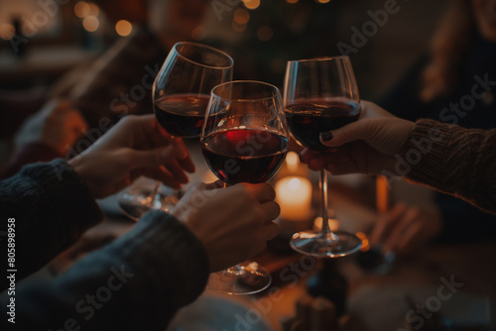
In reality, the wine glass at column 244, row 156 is 7.6 cm wide.
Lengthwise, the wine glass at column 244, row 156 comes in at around 20.2 cm.
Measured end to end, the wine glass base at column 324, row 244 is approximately 7.8 cm.
